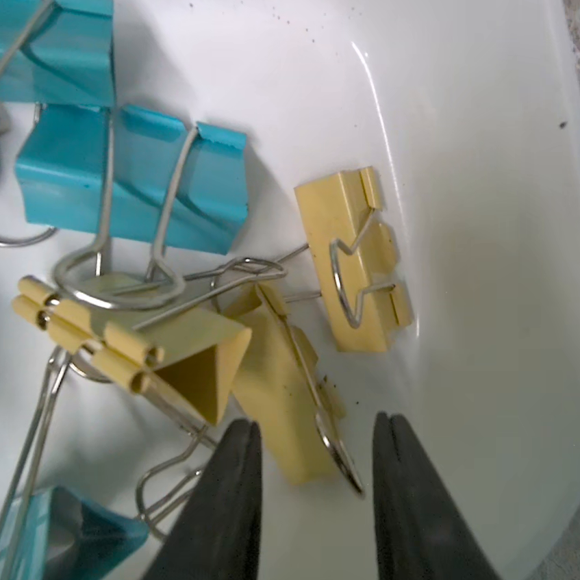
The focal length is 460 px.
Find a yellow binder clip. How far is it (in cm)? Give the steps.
Position in the image: (351, 243)
Endpoints: (333, 175), (380, 351)
Size in pixels = √((380 − 333)² + (351 − 175)²) = 182 px
Real size ≈ 5.2 cm
Distance = focal length × real size / size in pixels = 460 × 5.2 / 182 = 13.1 cm
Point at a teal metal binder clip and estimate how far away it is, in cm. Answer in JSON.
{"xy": [59, 163], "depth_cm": 10.8}
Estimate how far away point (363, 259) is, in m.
0.14
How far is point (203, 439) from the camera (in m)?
0.13
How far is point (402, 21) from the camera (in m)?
0.14
